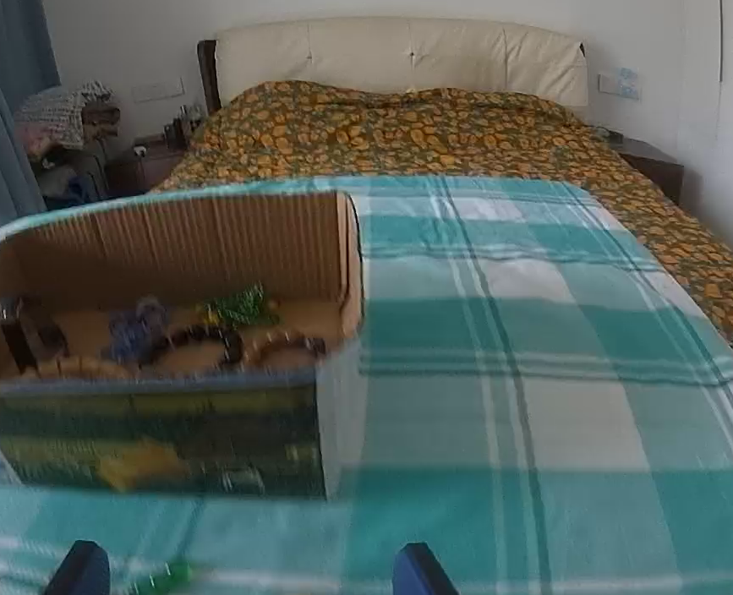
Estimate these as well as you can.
the point at (x=8, y=269) depth estimate (cm): 36
the point at (x=123, y=152) distance from the point at (x=560, y=14) (cm): 221
proximity winner the point at (x=258, y=389) vs the point at (x=560, y=14): point at (x=258, y=389)
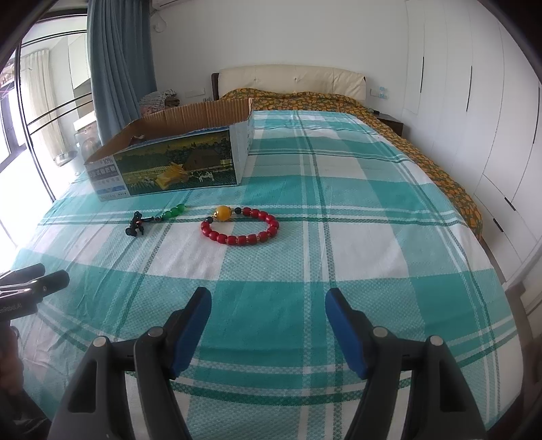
the point at (x=421, y=103) depth estimate (cm): 152
the point at (x=255, y=113) distance from the point at (x=342, y=151) (cm): 40
proximity winner the point at (x=223, y=74) vs the point at (x=342, y=151): point at (x=342, y=151)
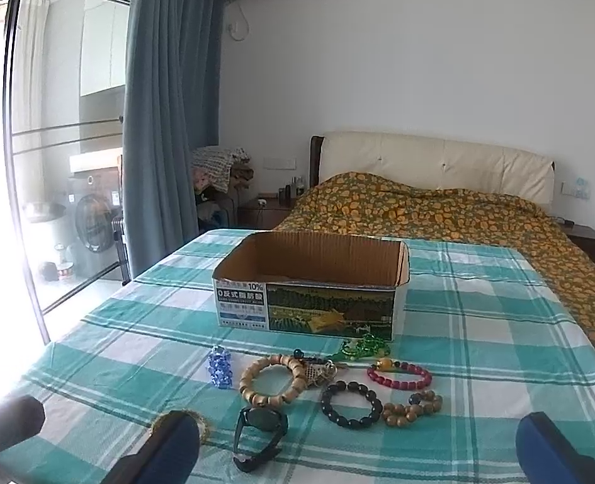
the point at (x=577, y=113) depth estimate (cm): 219
the point at (x=490, y=363) distance from the point at (x=304, y=328) (cm): 27
proximity winner the point at (x=212, y=188) vs the point at (x=304, y=328): point at (x=304, y=328)
